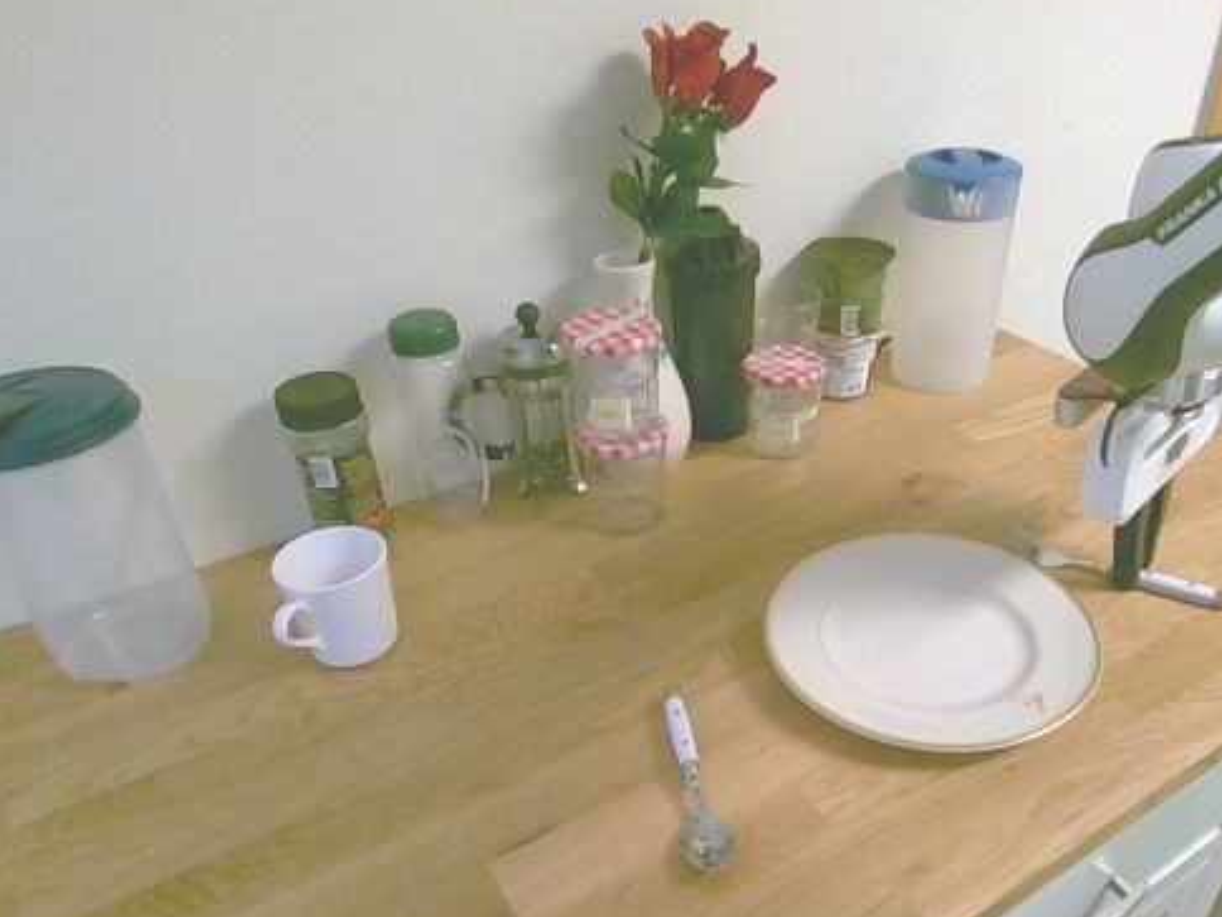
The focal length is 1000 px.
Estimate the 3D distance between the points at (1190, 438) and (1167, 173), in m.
0.222
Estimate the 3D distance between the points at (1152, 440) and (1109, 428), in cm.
6.0
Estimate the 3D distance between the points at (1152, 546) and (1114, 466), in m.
0.160
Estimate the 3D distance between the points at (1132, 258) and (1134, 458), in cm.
17.6
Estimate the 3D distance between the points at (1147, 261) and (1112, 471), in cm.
18.4
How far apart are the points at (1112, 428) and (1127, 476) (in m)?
0.038
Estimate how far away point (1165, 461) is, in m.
0.769
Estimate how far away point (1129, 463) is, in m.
0.714
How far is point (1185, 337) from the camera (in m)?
0.590
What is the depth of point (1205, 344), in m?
0.600
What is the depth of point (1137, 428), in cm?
71.0
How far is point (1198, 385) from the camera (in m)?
0.722
